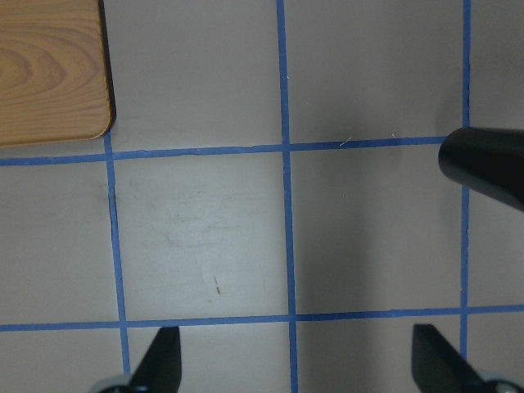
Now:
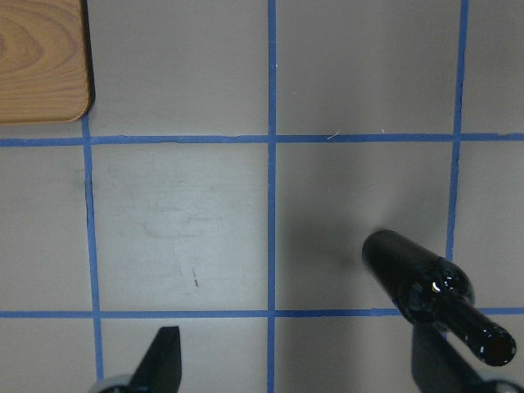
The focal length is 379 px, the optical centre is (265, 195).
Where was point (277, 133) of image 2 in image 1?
[291, 141]
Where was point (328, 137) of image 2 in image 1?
[340, 143]
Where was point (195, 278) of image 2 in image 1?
[217, 286]
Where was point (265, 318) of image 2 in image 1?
[287, 323]
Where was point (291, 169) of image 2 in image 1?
[305, 176]
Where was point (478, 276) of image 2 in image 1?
[494, 274]
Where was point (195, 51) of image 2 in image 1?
[210, 68]
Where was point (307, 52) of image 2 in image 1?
[317, 64]
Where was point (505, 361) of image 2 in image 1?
moved
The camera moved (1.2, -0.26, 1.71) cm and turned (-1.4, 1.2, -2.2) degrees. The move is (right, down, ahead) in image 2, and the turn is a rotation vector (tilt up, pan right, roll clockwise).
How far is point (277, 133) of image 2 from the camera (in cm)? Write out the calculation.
Same point in image 1: (291, 141)
Lens distortion: small
Corrected for the turn = (291, 141) rotated by (1.4, -1.2, 2.2) degrees = (285, 132)
Disparity in x = 285 - 277 = 8 px, too small to triangulate
Depth: about 49.3 cm
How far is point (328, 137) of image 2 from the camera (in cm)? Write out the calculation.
Same point in image 1: (340, 143)
Lens distortion: small
Corrected for the turn = (340, 143) rotated by (1.4, -1.2, 2.2) degrees = (334, 137)
Disparity in x = 334 - 328 = 6 px, too small to triangulate
Depth: about 49.4 cm
